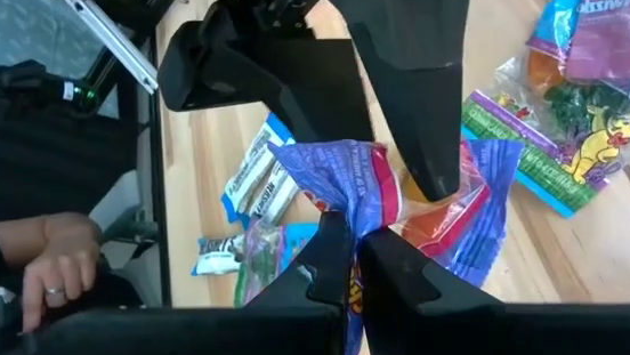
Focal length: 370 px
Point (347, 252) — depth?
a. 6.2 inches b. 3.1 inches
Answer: b. 3.1 inches
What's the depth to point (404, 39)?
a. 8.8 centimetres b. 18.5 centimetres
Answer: a. 8.8 centimetres
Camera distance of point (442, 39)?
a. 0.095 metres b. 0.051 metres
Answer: a. 0.095 metres
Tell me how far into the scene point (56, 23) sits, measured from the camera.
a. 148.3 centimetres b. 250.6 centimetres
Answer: b. 250.6 centimetres
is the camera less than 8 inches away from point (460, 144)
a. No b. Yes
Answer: b. Yes
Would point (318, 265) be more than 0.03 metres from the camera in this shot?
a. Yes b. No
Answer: a. Yes
